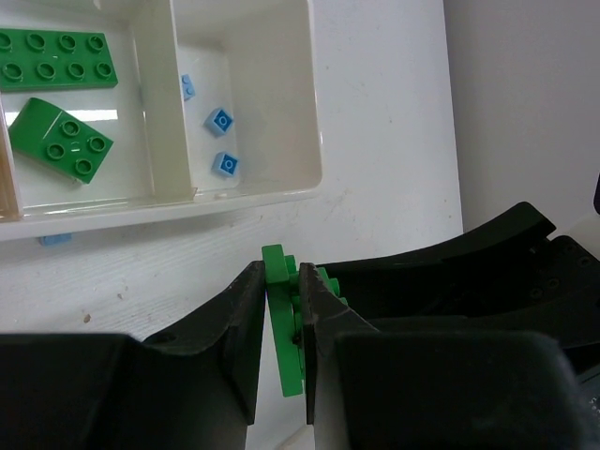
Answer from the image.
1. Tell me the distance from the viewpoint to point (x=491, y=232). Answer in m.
0.181 m
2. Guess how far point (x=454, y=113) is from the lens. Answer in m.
0.599 m
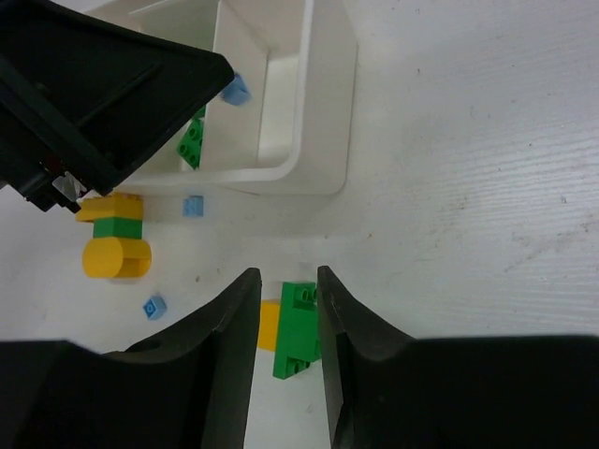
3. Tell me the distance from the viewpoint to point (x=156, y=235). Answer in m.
0.358 m
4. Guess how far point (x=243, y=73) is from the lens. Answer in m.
0.276 m
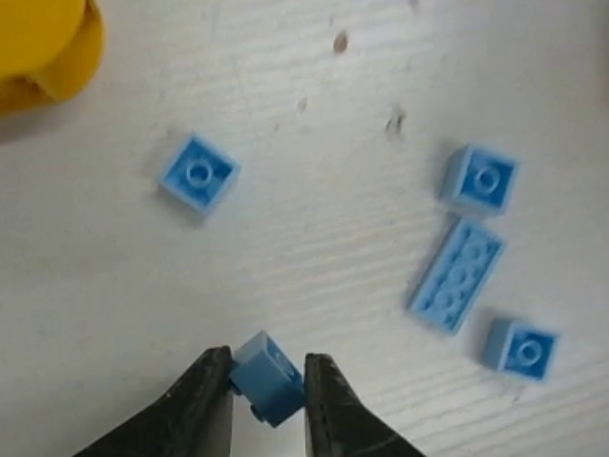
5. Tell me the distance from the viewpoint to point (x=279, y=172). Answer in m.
0.183 m
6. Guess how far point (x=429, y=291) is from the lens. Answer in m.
0.187 m
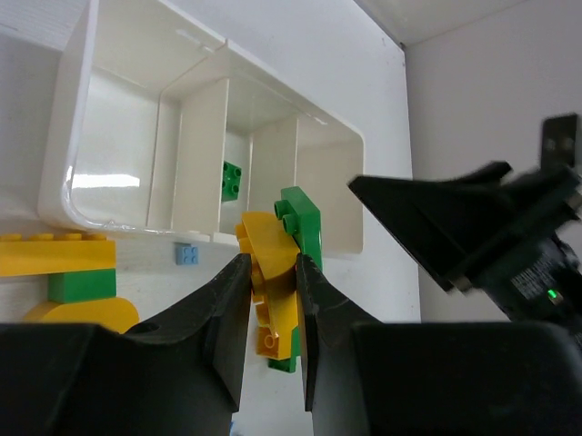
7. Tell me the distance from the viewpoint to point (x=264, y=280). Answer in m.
0.140 m
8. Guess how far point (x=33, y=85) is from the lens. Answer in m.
0.235 m
